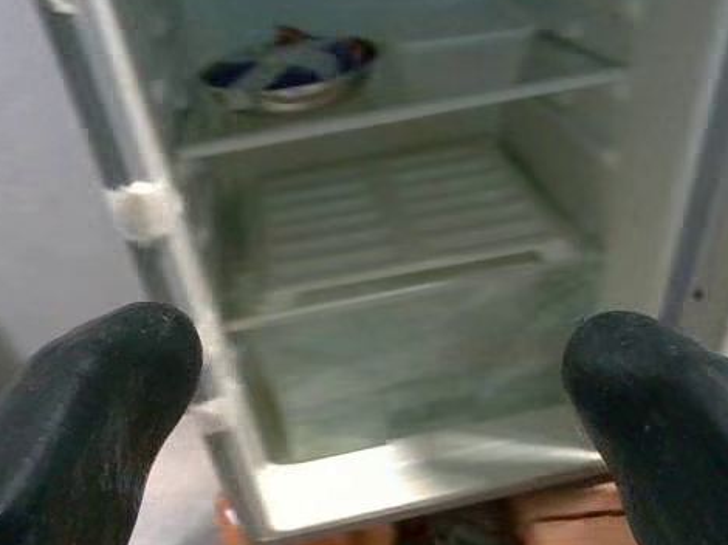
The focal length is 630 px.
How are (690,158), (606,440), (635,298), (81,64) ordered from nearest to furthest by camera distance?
(606,440)
(81,64)
(690,158)
(635,298)

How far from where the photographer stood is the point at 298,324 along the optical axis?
0.60 metres

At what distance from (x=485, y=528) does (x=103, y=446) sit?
2.893 ft

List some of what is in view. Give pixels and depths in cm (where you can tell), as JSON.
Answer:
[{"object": "dark patterned bowl", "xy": [287, 67], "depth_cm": 54.9}, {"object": "clear crisper drawer", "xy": [414, 364]}]

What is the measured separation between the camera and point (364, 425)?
2.303 feet

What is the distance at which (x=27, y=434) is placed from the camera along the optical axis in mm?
60

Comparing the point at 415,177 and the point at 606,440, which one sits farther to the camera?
the point at 415,177

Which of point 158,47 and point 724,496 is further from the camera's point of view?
point 158,47

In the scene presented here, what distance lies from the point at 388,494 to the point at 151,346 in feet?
2.08

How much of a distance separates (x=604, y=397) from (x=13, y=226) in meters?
0.96

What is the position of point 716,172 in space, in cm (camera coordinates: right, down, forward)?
(24.2, -6.8, 44.2)

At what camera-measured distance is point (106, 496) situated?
0.07 meters

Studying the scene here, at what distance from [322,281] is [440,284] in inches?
4.38

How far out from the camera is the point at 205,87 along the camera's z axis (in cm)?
54.3

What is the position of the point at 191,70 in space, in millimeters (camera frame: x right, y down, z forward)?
(-165, -192, 600)

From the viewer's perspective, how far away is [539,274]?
0.61 meters

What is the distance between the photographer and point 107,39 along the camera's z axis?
14.64 inches

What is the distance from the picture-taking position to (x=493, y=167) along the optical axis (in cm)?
74.9
